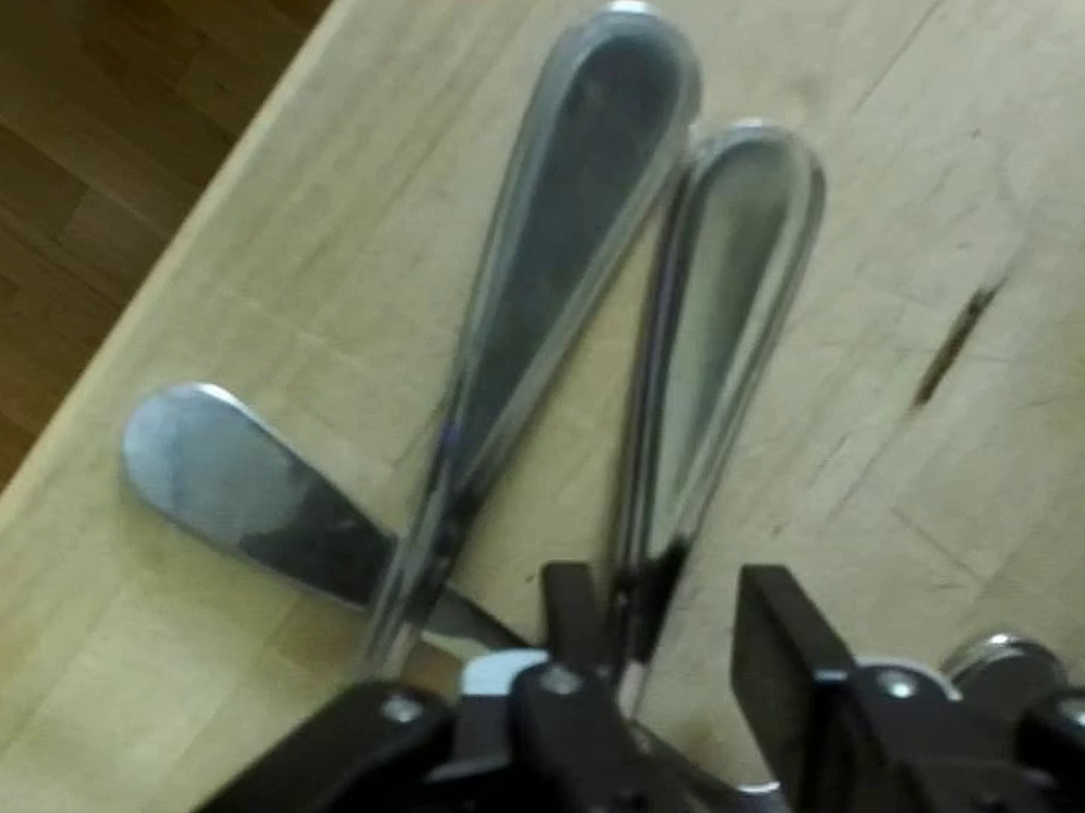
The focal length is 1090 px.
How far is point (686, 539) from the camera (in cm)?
17.4
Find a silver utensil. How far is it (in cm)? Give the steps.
Position in the image: (745, 206)
Edge pixels: (610, 606), (775, 128)
Span in pixels = sqrt((775 - 610)^2 + (606 - 128)^2) = 506 px
True span ≈ 7.6 cm
Distance from the camera = focal length * true span / span in pixels = 1090 * 7.6 / 506 = 16.4 cm
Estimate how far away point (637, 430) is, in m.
0.168
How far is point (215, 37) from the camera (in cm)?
96.4
